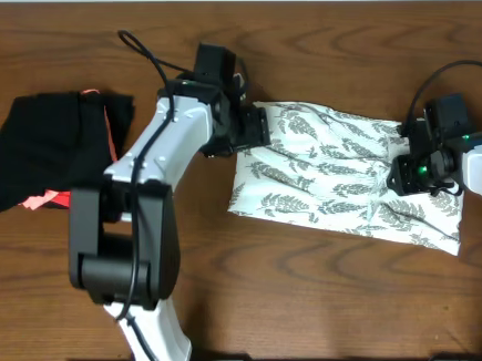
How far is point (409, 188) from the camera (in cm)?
82.9
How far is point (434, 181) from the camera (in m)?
0.792
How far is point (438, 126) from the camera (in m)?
0.756
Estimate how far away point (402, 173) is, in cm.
83.0
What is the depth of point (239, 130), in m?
0.805
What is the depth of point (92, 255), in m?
0.486
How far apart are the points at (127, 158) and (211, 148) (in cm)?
30.7
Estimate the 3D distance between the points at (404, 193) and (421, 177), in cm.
3.7
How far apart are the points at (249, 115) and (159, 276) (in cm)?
39.3
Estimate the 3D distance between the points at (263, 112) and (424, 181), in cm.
28.9
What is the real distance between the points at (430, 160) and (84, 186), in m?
0.517
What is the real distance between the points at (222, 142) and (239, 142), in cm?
3.5
